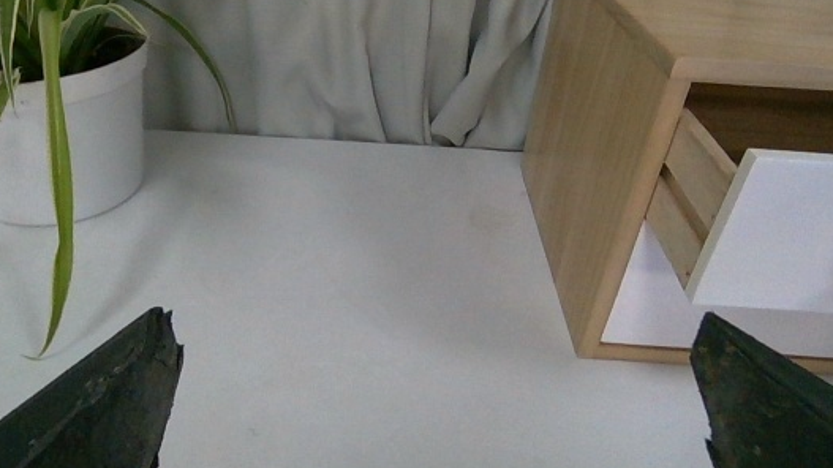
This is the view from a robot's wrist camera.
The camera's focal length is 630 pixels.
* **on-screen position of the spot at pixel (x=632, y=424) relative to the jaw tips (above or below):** below
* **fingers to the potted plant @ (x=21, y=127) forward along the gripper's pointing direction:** 33.4 centimetres
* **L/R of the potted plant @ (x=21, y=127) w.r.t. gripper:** left
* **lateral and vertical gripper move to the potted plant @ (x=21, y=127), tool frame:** left by 25.1 centimetres, down by 9.6 centimetres
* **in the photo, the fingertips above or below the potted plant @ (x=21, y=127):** below
